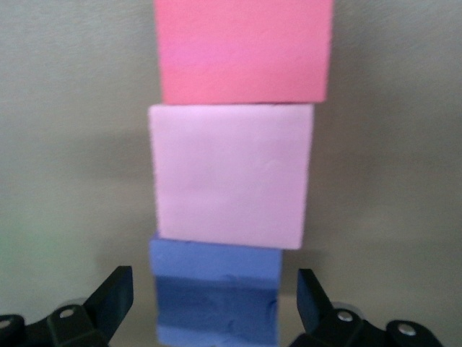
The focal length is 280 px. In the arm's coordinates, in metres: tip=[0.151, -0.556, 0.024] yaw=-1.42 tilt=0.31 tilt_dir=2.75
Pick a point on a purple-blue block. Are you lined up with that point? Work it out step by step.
Purple-blue block: at (216, 300)
Where the gripper would land: (215, 282)
Gap right in the picture ~ 0.007 m
Gap up in the picture ~ 0.016 m (measured parallel to the ground, though from here the point appears below the landing spot)
Picture right, in the arm's axes = (cos(yaw), sin(yaw)) = (cos(-1.42), sin(-1.42)) = (0.150, -0.989)
Picture up, in the arm's axes = (-sin(yaw), cos(yaw)) = (0.989, 0.150)
Move = gap right * picture right + gap up * picture up = 0.007 * (0.150, -0.989) + 0.016 * (0.989, 0.150) = (0.017, -0.005) m
Target = tip + move = (0.151, -0.556) + (0.017, -0.005) = (0.168, -0.561) m
Distance to move = sqrt(0.017**2 + (-0.005)**2) = 0.018 m
Lined up (within 0.02 m)? 0.018 < 0.02, so yes
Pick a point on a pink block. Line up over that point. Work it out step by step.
Pink block: at (231, 173)
Where the gripper would land: (215, 282)
Gap right in the picture ~ 0.015 m
Gap up in the picture ~ 0.079 m
Picture right, in the arm's axes = (cos(yaw), sin(yaw)) = (cos(-1.42), sin(-1.42)) = (0.150, -0.989)
Picture up, in the arm's axes = (-sin(yaw), cos(yaw)) = (0.989, 0.150)
Move = gap right * picture right + gap up * picture up = 0.015 * (0.150, -0.989) + 0.079 * (0.989, 0.150) = (0.080, -0.003) m
Target = tip + move = (0.151, -0.556) + (0.080, -0.003) = (0.231, -0.559) m
Distance to move = sqrt(0.080**2 + (-0.003)**2) = 0.080 m
Already lined up (within 0.02 m)? 0.080 >= 0.02, so no
